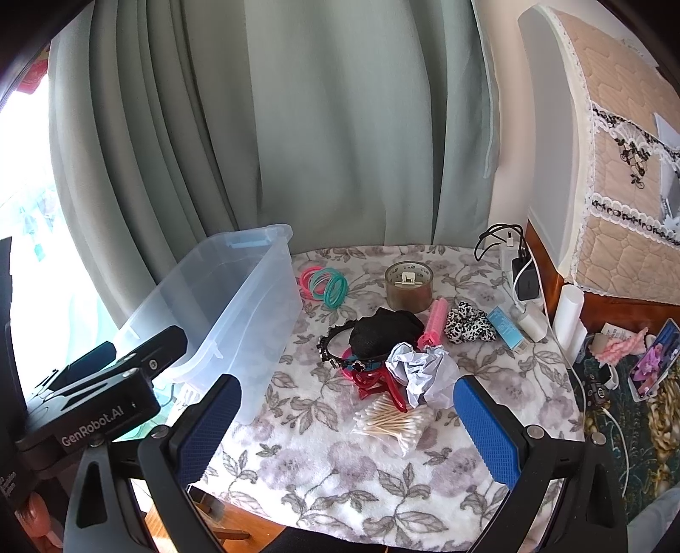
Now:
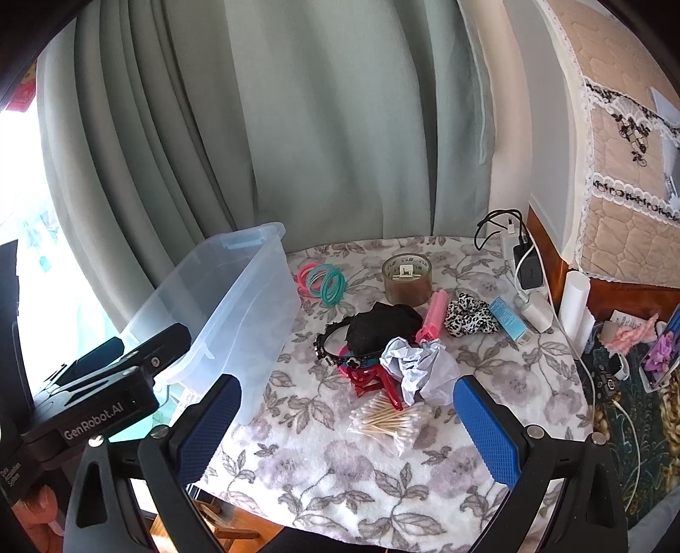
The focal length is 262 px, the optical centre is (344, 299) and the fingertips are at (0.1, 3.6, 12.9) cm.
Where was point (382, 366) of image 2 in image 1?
[388, 370]
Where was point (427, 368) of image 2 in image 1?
[432, 373]
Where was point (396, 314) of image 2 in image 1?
[399, 320]
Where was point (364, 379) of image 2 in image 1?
[368, 382]
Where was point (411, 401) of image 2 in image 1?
[415, 404]
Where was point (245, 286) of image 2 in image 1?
[254, 287]
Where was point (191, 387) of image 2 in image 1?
[197, 386]
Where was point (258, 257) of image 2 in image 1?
[266, 259]
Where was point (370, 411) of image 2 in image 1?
[374, 413]
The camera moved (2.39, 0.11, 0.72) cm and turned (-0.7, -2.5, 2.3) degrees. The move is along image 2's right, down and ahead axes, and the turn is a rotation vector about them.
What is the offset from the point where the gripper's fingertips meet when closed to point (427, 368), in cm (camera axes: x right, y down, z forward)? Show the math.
Same point in image 1: (432, 373)
Lens distortion: too large to triangulate
Depth by eye ~ 25.7 cm
Right of the camera ~ 8.6 cm
Down from the camera ~ 7.3 cm
Offset = (right, down, depth) - fingertips = (8.6, 7.3, 25.7) - (0.1, 3.6, 12.9) = (8.5, 3.7, 12.8) cm
Between the fingers? no
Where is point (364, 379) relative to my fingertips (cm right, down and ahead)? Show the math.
Same point in image 1: (368, 382)
Lens distortion: small
Corrected for the turn = (368, 382) rotated by (0.7, 2.5, -2.3) degrees = (383, 378)
Disparity in x = 383 - 364 = 19 px
Pixels from centre = 383 - 344 = 39 px
Depth = (focal length * move right - pixels from centre * move ahead) / disparity = (262 * 2.39 - 39 * 0.72) / 19 = (626.18 - 28.08) / 19 = 598.1 / 19 = 31.5 cm
Right of the camera ~ 2.6 cm
Down from the camera ~ 10.0 cm
Offset = (right, down, depth) - fingertips = (2.6, 10.0, 31.5) - (0.1, 3.6, 12.9) = (2.5, 6.4, 18.6) cm
Between the fingers? no
